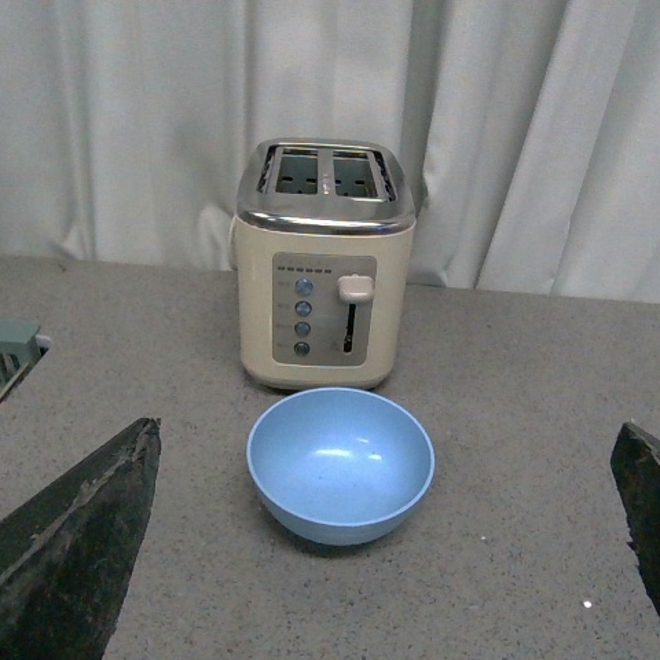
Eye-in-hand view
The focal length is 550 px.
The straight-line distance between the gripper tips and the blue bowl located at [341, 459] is 14.1 inches.
